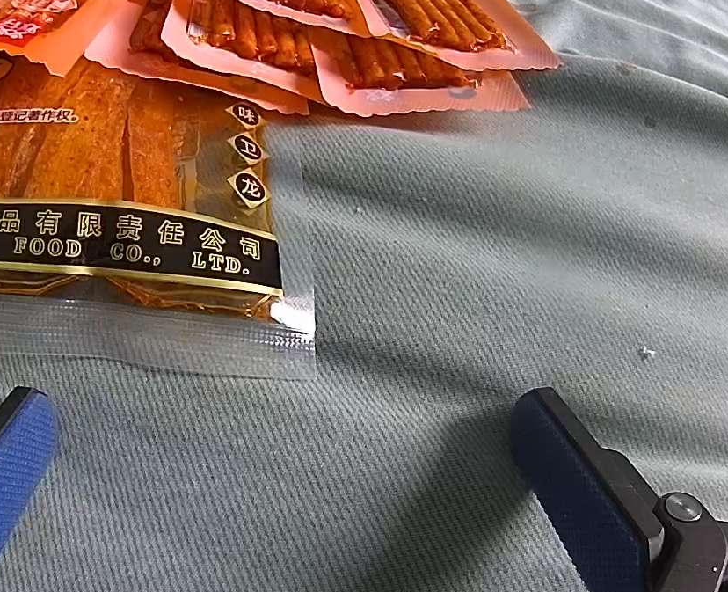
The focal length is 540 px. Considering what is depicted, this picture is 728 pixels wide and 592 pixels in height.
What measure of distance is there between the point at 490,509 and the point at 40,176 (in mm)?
141

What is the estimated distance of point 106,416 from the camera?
0.385 ft

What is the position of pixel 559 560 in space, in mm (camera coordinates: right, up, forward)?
(48, -63, 114)

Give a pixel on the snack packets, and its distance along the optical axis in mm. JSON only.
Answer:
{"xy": [199, 18], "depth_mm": 161}

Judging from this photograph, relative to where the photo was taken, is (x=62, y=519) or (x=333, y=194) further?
(x=333, y=194)

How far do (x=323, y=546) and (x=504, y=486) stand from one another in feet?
0.144

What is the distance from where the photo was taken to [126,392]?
12.1cm

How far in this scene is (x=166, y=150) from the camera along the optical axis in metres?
0.140

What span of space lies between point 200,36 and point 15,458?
13.8 cm

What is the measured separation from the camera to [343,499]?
4.68 inches

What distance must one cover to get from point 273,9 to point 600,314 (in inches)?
5.77

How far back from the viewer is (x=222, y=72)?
155 mm

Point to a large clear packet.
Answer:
(76, 203)

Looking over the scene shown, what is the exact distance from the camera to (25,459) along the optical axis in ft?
0.325

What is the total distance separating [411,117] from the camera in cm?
17.3

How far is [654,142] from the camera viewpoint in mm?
188

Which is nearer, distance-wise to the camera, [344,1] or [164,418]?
[164,418]

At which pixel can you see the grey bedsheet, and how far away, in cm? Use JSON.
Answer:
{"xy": [594, 186], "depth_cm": 17.2}

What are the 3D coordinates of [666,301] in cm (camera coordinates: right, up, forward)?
(9.5, -0.4, 15.3)

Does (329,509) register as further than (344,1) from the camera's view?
No
